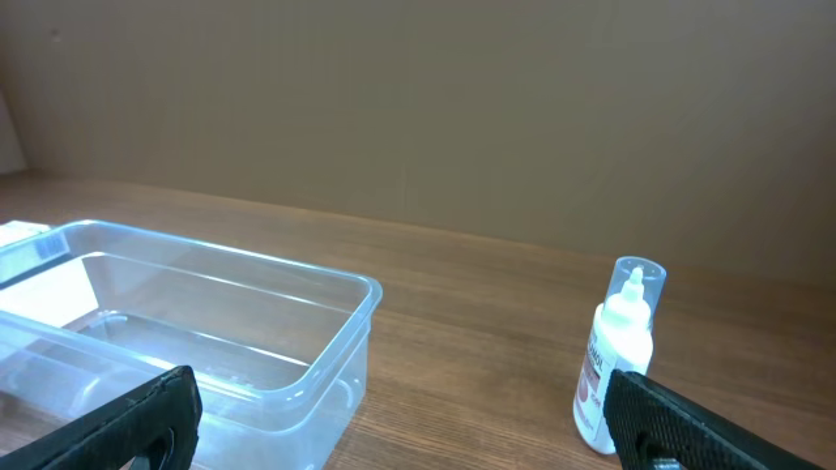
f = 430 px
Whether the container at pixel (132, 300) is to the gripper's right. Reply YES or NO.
NO
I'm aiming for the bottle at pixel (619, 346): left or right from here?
I'm going with right.
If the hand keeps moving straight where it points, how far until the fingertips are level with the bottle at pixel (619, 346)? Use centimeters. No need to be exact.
About 14 cm, forward only.
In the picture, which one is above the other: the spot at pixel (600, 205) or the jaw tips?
The spot at pixel (600, 205) appears above the jaw tips in the picture.
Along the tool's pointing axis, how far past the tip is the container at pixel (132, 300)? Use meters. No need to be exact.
Around 0.27 m to go.
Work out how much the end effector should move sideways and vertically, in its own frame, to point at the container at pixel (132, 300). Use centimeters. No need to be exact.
It's 27 cm to the left and 16 cm down in the gripper's frame.
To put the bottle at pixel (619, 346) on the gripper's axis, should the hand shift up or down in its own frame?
In gripper coordinates, the vertical direction toward the bottle at pixel (619, 346) is down.
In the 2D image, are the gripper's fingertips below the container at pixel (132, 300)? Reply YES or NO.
YES.
